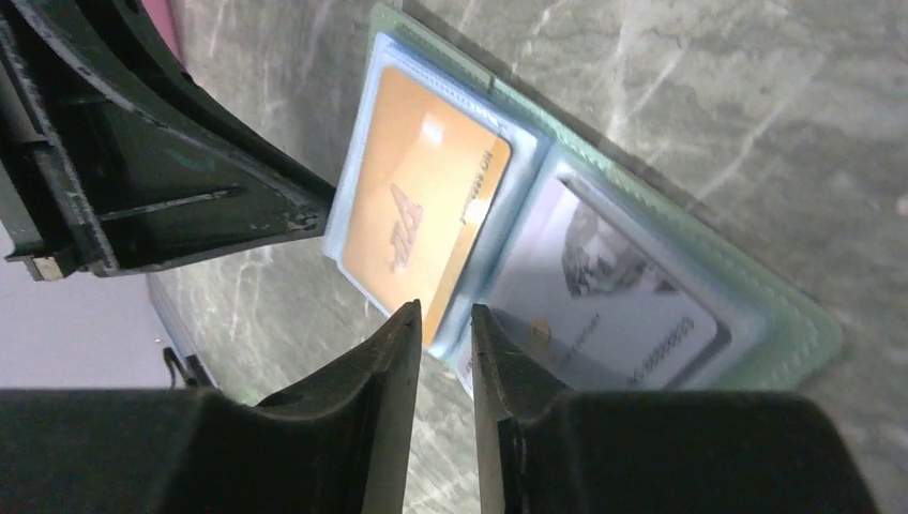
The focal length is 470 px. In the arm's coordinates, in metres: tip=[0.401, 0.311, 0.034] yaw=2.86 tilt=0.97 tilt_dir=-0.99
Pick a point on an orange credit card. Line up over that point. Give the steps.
Orange credit card: at (436, 157)
Going straight down, the gripper lands at: (461, 307)
Gap right in the image ≈ -0.009 m
Gap up in the image ≈ 0.047 m
Image right, in the arm's axes = (cos(yaw), sin(yaw)) = (cos(2.86), sin(2.86)) = (-0.961, 0.278)
Image up, in the arm's axes = (-sin(yaw), cos(yaw)) = (-0.278, -0.961)
Move = gap right × image right + gap up × image up = -0.009 × (-0.961, 0.278) + 0.047 × (-0.278, -0.961) = (-0.004, -0.048) m
Goal = tip + move = (0.401, 0.311) + (-0.004, -0.048) = (0.397, 0.263) m
Length of the move = √((-0.004)² + (-0.048)²) = 0.048 m
Lined up to begin with (within 0.02 m)? 0.048 ≥ 0.02, so no
